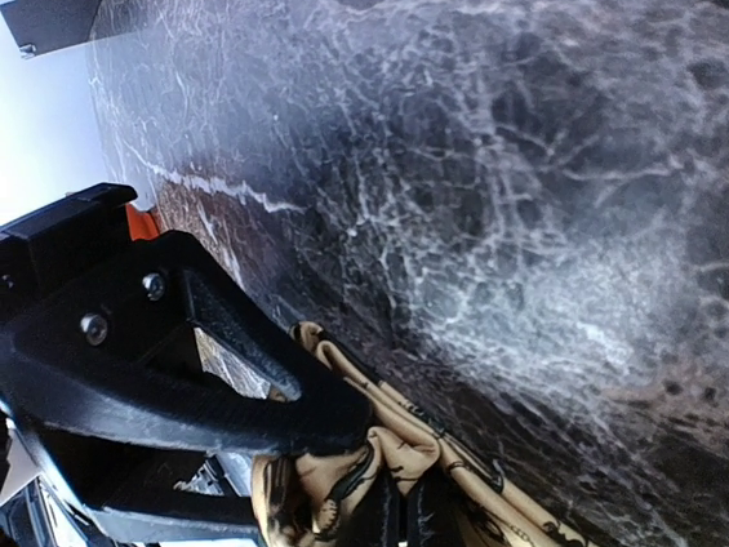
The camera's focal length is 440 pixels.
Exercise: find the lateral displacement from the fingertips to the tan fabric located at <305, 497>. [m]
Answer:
0.020 m to the left
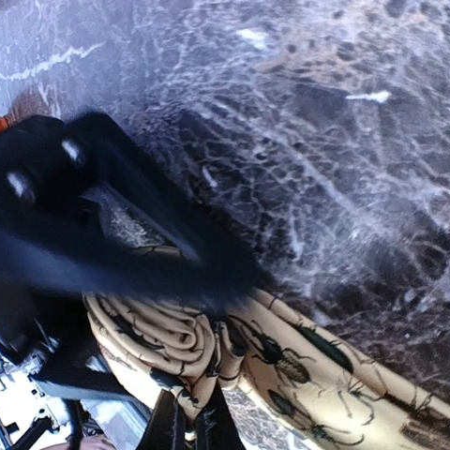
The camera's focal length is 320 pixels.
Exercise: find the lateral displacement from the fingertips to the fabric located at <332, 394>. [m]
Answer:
0.037 m to the right
